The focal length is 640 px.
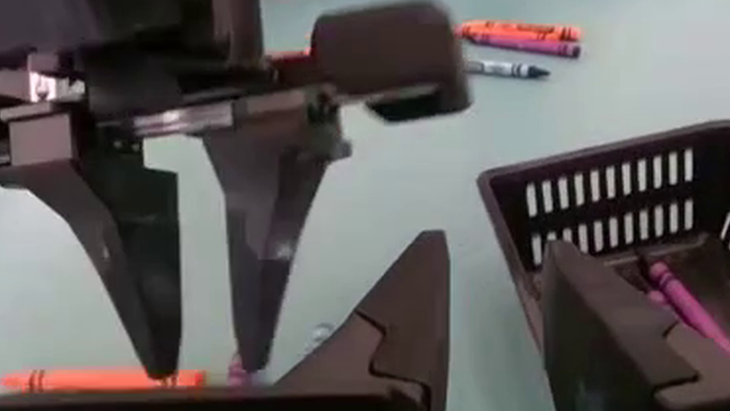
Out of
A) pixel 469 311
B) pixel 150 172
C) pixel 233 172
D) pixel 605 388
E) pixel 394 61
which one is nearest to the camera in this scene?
pixel 605 388

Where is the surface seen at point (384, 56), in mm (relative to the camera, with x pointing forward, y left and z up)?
(181, -6, 43)

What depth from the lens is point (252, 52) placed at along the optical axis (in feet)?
0.663

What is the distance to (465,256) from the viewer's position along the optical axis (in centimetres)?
29.5

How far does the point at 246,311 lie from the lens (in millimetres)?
211

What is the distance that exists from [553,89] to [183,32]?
0.883ft

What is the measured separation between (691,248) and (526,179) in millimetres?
82

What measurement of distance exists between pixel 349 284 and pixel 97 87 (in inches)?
5.51

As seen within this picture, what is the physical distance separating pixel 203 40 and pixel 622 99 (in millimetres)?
272

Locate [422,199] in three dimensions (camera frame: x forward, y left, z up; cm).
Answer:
(33.4, -3.1, 0.4)

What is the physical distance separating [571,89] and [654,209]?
5.67 inches

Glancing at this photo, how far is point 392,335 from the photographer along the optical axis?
0.072 m

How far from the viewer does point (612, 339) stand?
0.071m

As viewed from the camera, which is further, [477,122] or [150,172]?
[477,122]

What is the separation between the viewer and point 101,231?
214 millimetres

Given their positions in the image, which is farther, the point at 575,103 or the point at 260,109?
the point at 575,103

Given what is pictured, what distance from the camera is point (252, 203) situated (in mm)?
206

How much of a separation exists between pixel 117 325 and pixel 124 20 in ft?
0.607

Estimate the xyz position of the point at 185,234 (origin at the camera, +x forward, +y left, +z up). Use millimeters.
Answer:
(352, 93, -15)

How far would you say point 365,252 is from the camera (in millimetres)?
312

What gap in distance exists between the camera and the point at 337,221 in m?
0.335

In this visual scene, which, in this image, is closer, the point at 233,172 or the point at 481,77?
the point at 233,172

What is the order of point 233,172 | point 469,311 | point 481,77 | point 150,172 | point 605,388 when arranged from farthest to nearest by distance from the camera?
point 481,77, point 469,311, point 150,172, point 233,172, point 605,388
